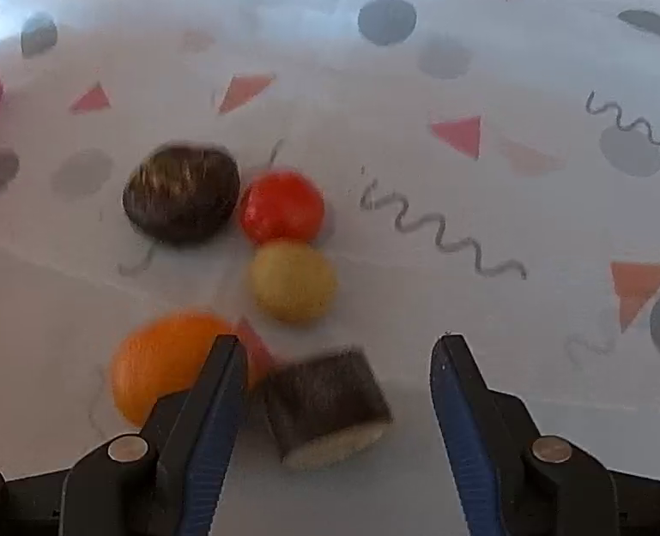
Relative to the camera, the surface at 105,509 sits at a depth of 0.065 m.
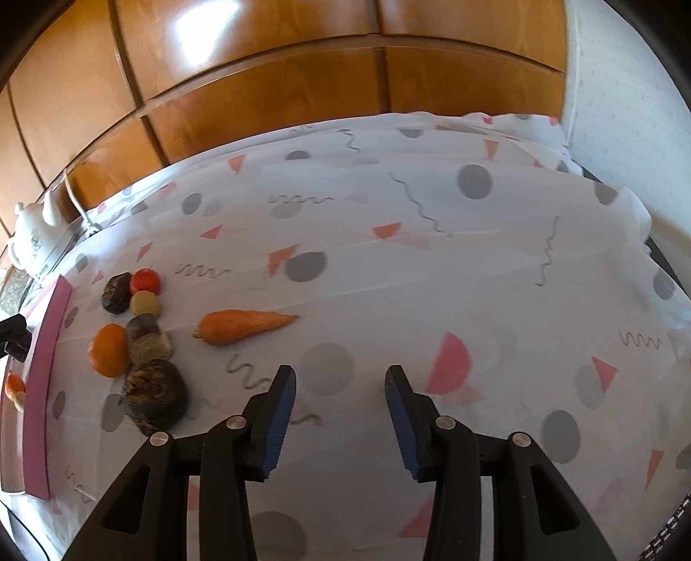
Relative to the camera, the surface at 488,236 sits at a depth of 0.183 m.
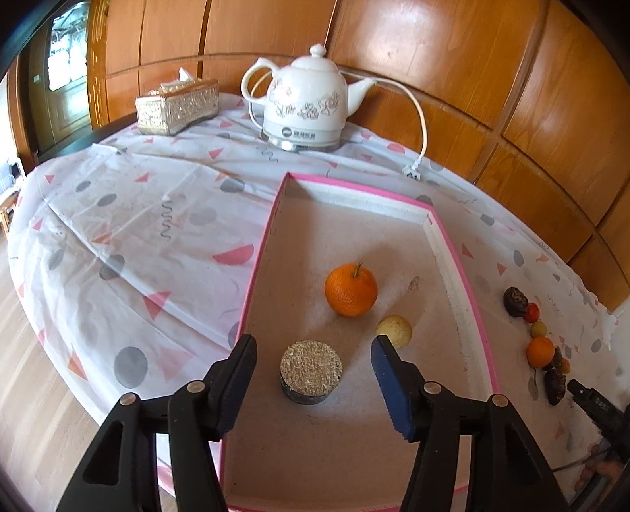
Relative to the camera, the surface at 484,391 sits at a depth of 0.136 m.
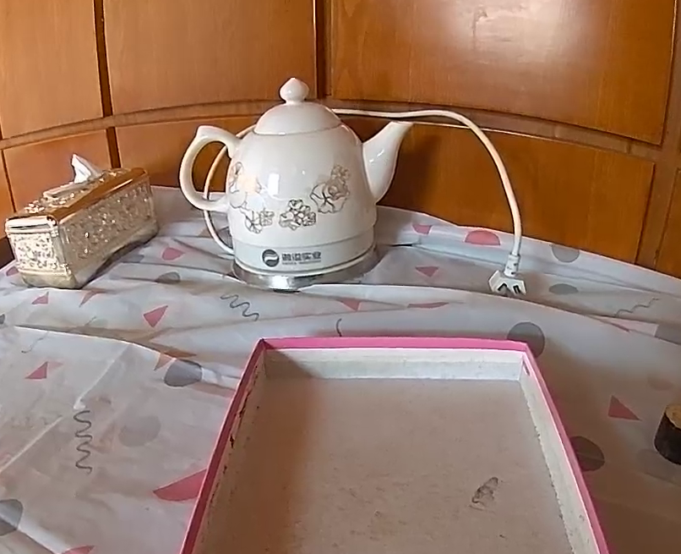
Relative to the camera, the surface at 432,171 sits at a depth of 0.576 m.
